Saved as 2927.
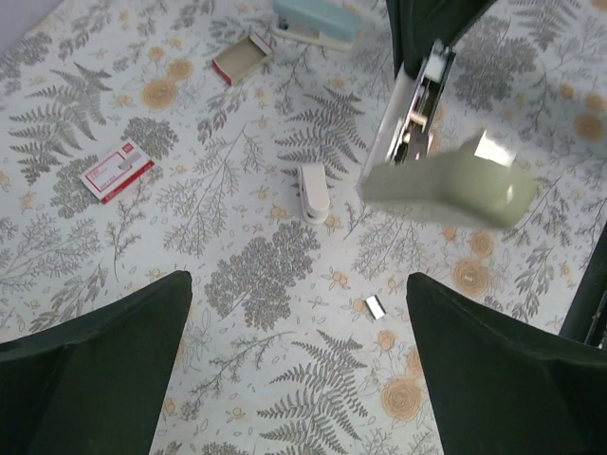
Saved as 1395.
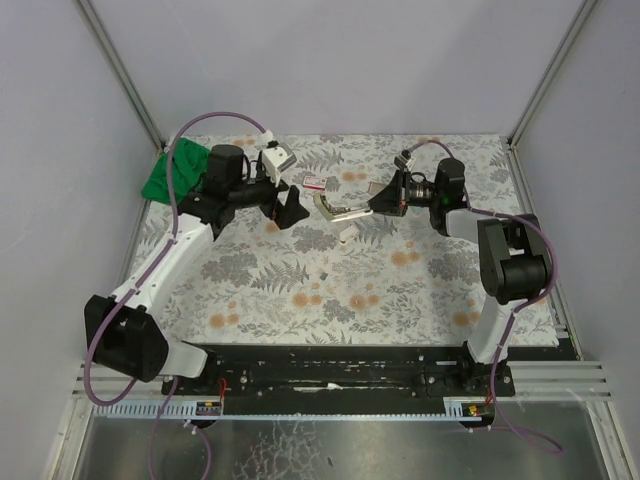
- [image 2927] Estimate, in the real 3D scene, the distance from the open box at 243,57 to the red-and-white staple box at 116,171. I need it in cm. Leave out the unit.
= 20.4
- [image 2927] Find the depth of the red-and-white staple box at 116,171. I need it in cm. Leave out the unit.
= 38.9
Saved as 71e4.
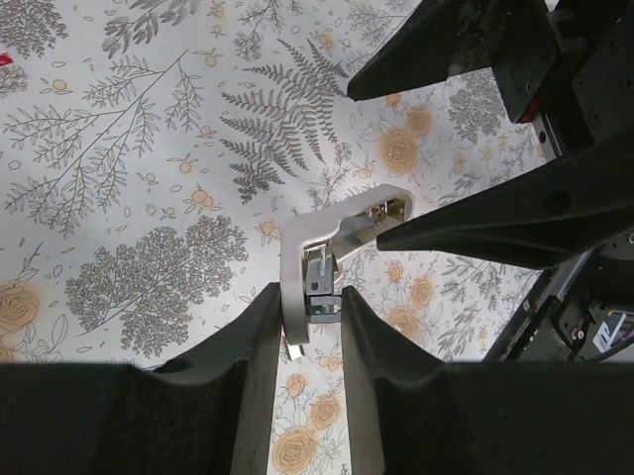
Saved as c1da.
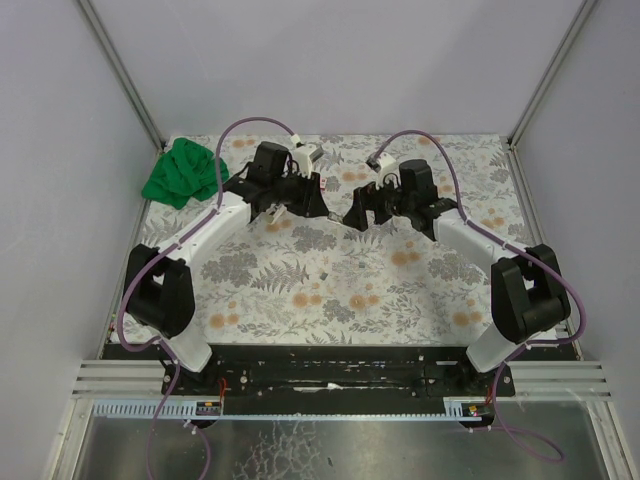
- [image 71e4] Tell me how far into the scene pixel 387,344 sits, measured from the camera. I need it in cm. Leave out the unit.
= 8.8
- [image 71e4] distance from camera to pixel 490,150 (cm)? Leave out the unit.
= 43.0
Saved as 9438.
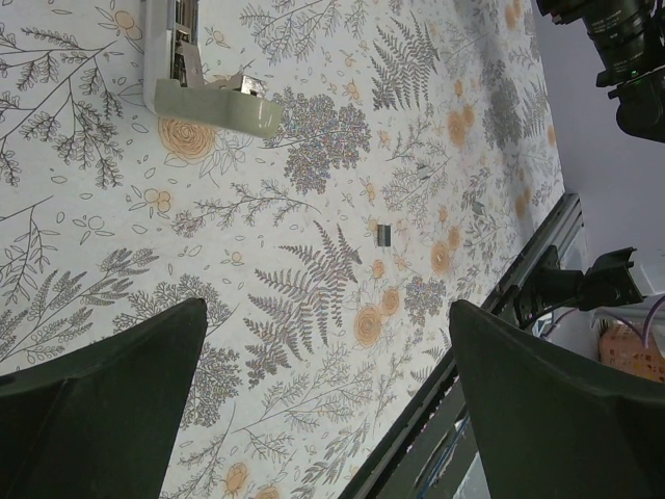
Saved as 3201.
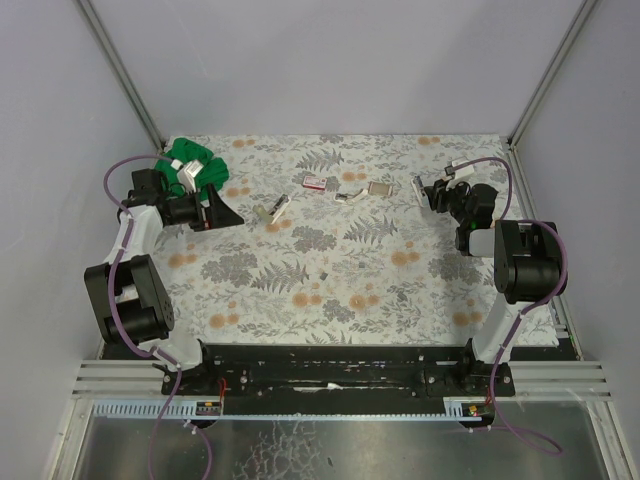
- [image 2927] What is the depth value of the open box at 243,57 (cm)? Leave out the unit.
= 44.9
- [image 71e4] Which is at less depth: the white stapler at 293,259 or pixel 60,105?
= white stapler at 293,259
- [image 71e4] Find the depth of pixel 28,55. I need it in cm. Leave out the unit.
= 25.4
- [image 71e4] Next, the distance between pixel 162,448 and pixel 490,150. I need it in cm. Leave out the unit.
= 45.9
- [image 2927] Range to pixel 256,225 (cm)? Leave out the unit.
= 39.7
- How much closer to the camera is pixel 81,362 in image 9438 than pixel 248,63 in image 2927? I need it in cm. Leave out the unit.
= 36.2
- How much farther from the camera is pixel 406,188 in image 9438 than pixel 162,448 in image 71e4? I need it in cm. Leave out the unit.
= 40.2
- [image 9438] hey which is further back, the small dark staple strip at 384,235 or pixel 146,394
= small dark staple strip at 384,235
